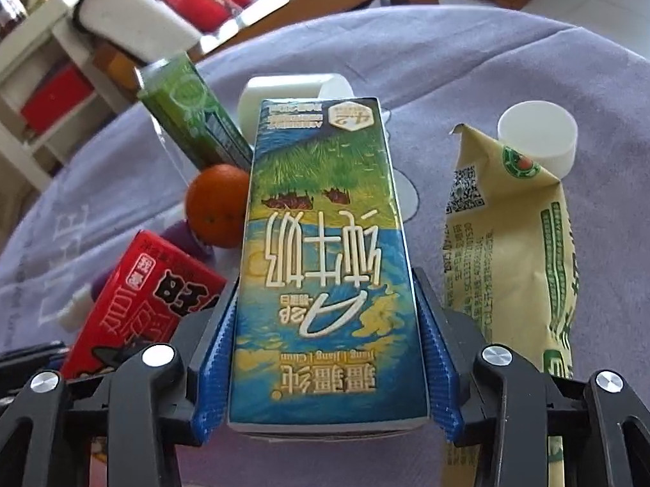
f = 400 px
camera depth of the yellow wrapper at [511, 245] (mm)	112
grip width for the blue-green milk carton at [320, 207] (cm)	5
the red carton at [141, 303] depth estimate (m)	0.12
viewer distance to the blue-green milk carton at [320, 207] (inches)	5
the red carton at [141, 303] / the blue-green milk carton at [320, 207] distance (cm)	7
